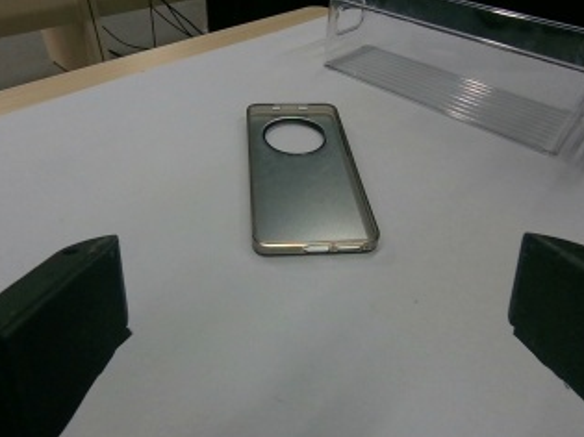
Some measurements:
Operator: How far back from the lens is point (399, 113), in metres? Answer in a sentence.
Robot: In this image, the depth of point (399, 113) is roughly 0.388 m.
Operator: Which is the more faraway one, point (63, 300) or point (147, 26)? Answer in a sentence.
Robot: Given point (63, 300) and point (147, 26), the farther one from the lens is point (147, 26).
Operator: How far from the camera would you say point (303, 271) is, in metres? Answer in a sentence.
Robot: Judging by eye, point (303, 271) is 0.239 m from the camera.
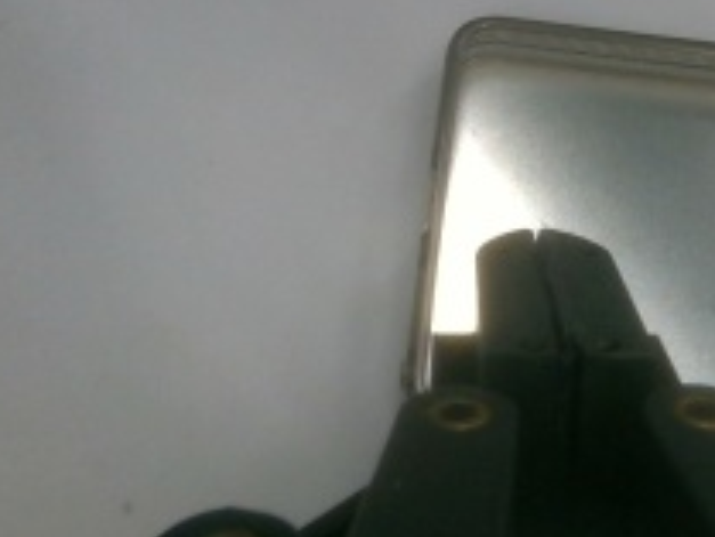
Operator: How far back from the lens is point (367, 97), in metres? Answer in a sentence.
Robot: In this image, the depth of point (367, 97) is roughly 0.139 m.
Operator: Which is the more faraway one, point (593, 5) or point (66, 535)? Answer in a sentence.
Robot: Given point (593, 5) and point (66, 535), the farther one from the lens is point (593, 5).
Operator: How far from the camera would you say point (422, 66) is, in metres? Answer in a sentence.
Robot: Judging by eye, point (422, 66) is 0.142 m from the camera.
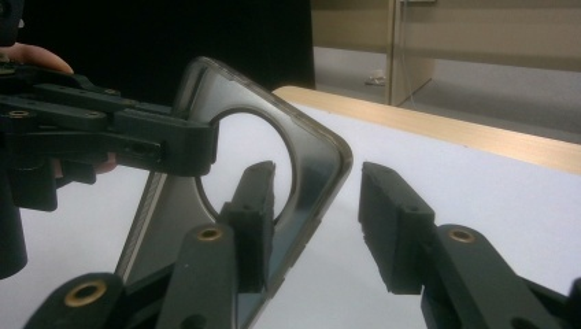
Operator: How far back from the lens is point (245, 265), in metres? Answer in a sentence.
Robot: In this image, the depth of point (245, 265) is roughly 0.076 m.
Operator: Which is the more faraway one, point (425, 80) or point (17, 295)? Answer in a sentence.
Robot: Given point (425, 80) and point (17, 295), the farther one from the lens is point (425, 80).
Operator: How far from the camera would you say point (92, 267) is, in metres? Answer in a sentence.
Robot: Judging by eye, point (92, 267) is 0.281 m from the camera.
